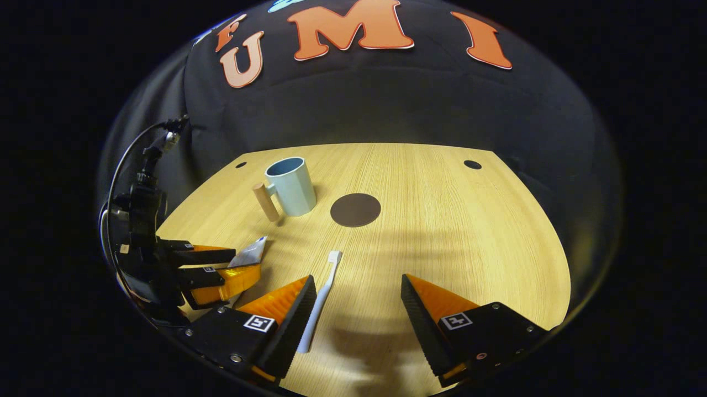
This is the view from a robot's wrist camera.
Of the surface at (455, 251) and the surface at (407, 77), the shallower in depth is the surface at (455, 251).
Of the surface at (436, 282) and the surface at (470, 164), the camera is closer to the surface at (436, 282).
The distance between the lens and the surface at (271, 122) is 526 mm.
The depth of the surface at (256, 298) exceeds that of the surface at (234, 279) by 33 mm.
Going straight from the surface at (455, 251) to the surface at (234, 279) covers 272 mm.
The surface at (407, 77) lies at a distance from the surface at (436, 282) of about 474 mm.
